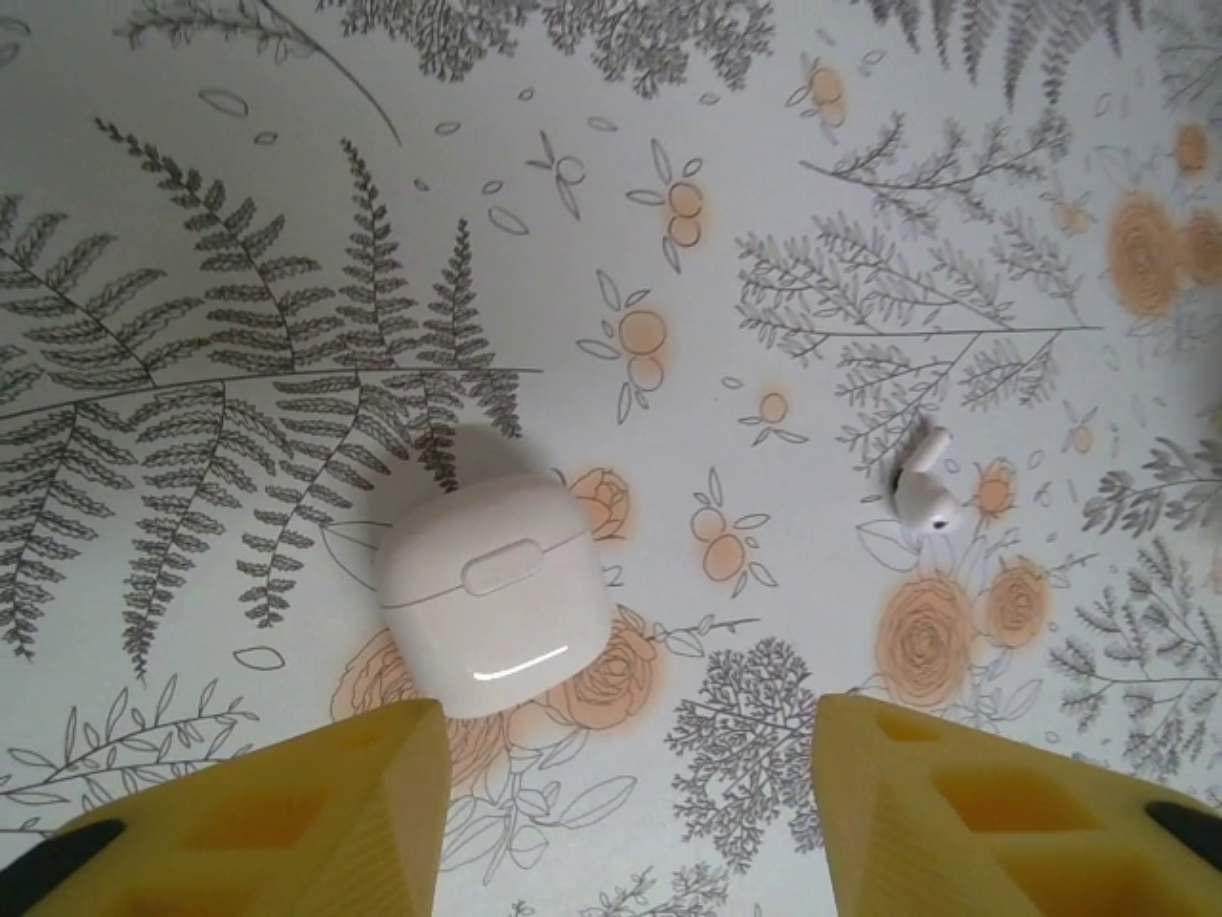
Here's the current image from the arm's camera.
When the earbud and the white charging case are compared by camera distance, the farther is the earbud.
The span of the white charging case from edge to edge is 1.7in.
